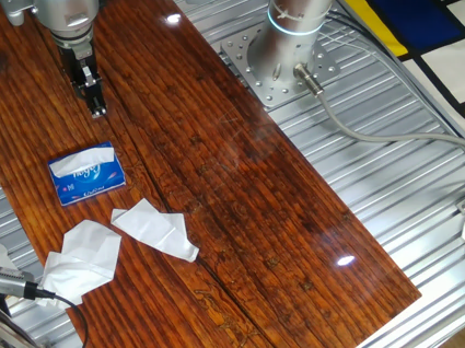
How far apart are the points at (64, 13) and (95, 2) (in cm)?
5.7
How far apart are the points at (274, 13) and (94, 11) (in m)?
0.479
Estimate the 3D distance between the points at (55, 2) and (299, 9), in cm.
53.7
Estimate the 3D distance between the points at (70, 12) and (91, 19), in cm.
4.5
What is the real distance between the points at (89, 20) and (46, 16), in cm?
6.2
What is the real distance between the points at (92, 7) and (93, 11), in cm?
1.1
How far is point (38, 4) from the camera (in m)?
0.705
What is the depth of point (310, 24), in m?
1.052
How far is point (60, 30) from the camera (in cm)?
73.8
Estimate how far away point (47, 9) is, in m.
0.705
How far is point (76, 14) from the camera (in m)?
0.718
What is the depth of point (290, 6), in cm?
102.1
